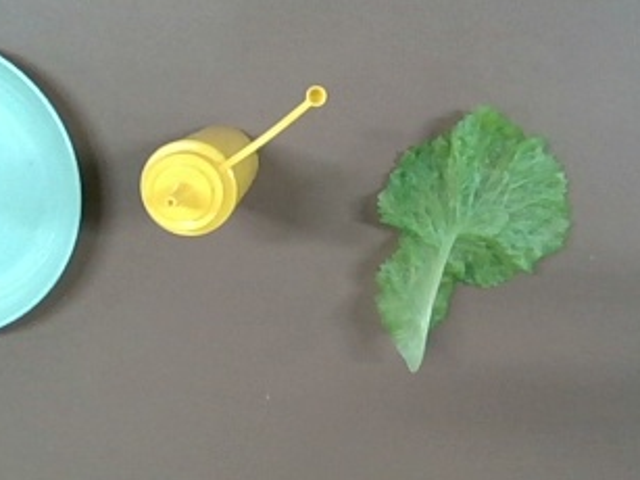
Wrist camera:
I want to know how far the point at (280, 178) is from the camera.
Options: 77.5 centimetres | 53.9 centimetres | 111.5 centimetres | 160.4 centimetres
53.9 centimetres

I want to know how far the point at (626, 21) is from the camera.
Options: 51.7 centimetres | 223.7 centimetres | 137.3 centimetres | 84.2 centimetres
51.7 centimetres

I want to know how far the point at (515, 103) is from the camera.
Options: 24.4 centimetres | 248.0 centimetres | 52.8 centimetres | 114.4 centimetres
52.8 centimetres

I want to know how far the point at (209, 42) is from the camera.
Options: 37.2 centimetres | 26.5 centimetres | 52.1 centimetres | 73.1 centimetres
52.1 centimetres

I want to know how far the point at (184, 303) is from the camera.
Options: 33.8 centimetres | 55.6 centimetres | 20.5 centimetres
55.6 centimetres

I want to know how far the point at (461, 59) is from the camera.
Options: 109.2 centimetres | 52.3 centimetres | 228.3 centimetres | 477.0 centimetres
52.3 centimetres

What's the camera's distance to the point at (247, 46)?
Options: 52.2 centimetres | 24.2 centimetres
52.2 centimetres

